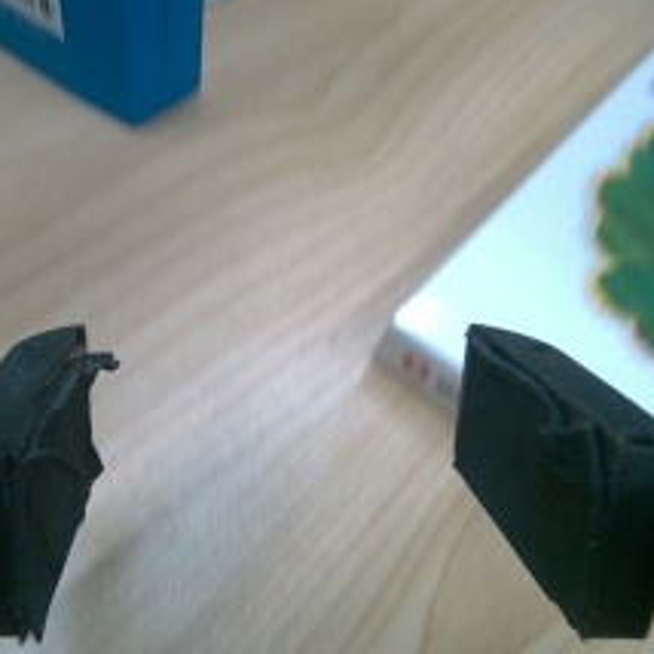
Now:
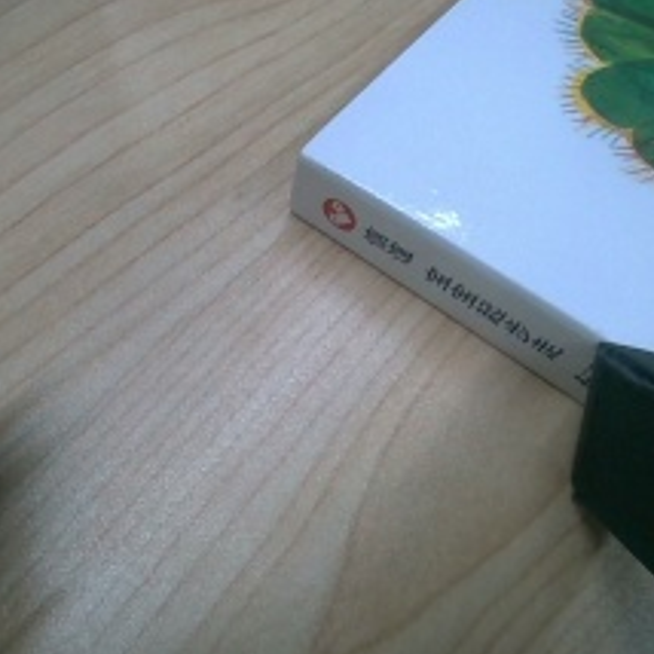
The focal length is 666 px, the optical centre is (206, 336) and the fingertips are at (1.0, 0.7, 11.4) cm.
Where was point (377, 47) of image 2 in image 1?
[437, 220]
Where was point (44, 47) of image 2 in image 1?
[173, 199]
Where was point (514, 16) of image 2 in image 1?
[549, 217]
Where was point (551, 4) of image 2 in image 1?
[576, 210]
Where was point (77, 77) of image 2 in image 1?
[201, 226]
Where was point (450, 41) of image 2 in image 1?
[502, 234]
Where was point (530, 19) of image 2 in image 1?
[561, 222]
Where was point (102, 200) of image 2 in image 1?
[229, 337]
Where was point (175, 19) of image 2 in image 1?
[277, 180]
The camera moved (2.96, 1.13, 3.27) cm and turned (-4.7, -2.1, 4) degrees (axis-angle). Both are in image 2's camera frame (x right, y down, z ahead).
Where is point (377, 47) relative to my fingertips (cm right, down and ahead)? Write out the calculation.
Same point in image 1: (437, 220)
Lens distortion: small
With the camera's turn undone = (437, 220) rotated by (4.7, 2.1, -4) degrees = (458, 143)
Parallax in y = 143 - 47 = 96 px
Pixels from centre = 143 - 336 = -193 px
Depth = (focal length * move down - pixels from centre * move ahead) / parallax = (666 * 1.13 - (-193) * 3.27) / 96 = (752.58 - (-631.11)) / 96 = 1383.69 / 96 = 14.4 cm
Right of the camera = (x - centre x) * depth / focal length = (377 - 206) * 14.4 / 666 = 3.7 cm
Down from the camera = (y - centre y) * depth / focal length = (47 - 336) * 14.4 / 666 = -6.2 cm
From the fingertips = (right, down, depth) - fingertips = (3.7, -6.2, 14.4) - (1.0, 0.7, 11.4) = (2.7, -6.9, 3.0) cm
Between the fingers? no
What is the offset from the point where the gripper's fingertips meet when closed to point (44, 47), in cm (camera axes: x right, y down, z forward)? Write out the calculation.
Same point in image 1: (173, 199)
Lens distortion: small
With the camera's turn undone = (173, 199) rotated by (4.7, 2.1, -4) degrees = (185, 143)
Parallax in x = 185 - 44 = 141 px
Pixels from centre = 185 - 206 = -21 px
Depth = (focal length * move right - pixels from centre * move ahead) / parallax = (666 * 2.96 - (-21) * 3.27) / 141 = (1971.36 - (-68.67)) / 141 = 2040.03 / 141 = 14.5 cm
Right of the camera = (x - centre x) * depth / focal length = (44 - 206) * 14.5 / 666 = -3.5 cm
Down from the camera = (y - centre y) * depth / focal length = (47 - 336) * 14.5 / 666 = -6.3 cm
From the fingertips = (right, down, depth) - fingertips = (-3.5, -6.3, 14.5) - (1.0, 0.7, 11.4) = (-4.5, -7.0, 3.1) cm
Between the fingers? no
